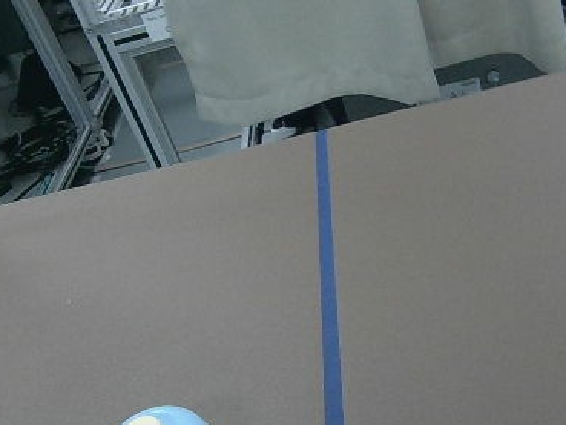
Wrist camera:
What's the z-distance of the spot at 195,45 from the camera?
Around 799 mm.

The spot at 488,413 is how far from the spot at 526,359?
Around 39 mm.

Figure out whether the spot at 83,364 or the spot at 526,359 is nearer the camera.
The spot at 526,359.

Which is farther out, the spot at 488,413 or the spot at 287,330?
The spot at 287,330.

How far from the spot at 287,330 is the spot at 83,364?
Around 149 mm.

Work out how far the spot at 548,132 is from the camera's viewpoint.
Around 526 mm.

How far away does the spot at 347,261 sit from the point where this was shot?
Around 491 mm.

